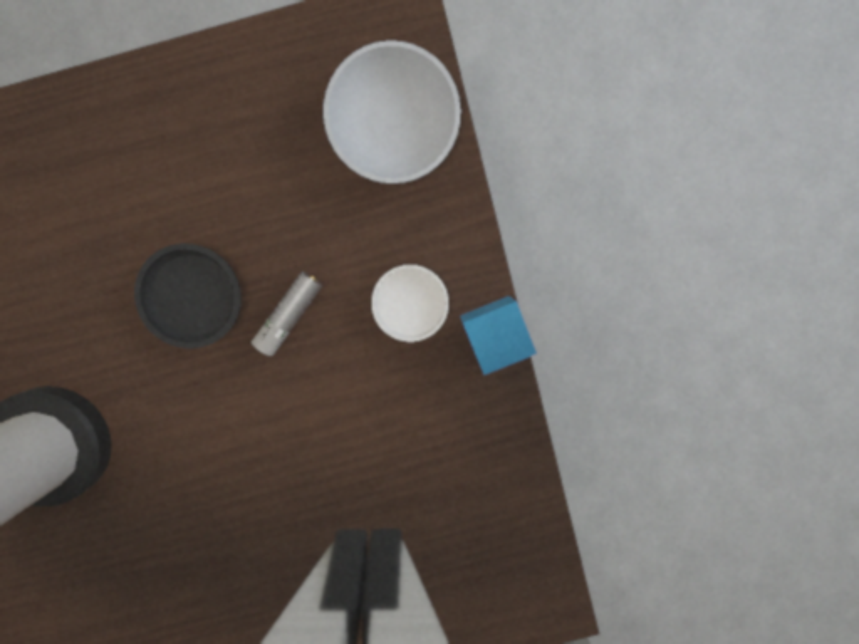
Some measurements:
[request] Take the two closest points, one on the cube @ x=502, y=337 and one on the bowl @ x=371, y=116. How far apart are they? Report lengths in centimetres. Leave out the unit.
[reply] 10
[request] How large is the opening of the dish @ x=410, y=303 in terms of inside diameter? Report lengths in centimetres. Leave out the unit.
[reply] 5
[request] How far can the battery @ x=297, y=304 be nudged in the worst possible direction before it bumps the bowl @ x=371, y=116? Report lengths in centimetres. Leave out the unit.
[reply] 8
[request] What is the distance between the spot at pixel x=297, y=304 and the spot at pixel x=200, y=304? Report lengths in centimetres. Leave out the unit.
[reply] 8
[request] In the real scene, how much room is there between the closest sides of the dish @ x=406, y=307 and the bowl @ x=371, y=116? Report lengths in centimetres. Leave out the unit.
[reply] 6
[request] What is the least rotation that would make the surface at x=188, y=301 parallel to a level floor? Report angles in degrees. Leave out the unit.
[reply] 0
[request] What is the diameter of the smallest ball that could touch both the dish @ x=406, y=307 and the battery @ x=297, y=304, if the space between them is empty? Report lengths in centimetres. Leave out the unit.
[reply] 4
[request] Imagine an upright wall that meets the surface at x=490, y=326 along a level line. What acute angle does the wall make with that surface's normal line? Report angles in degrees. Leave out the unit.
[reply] 0
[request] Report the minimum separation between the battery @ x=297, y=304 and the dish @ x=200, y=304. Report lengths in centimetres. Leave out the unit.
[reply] 2
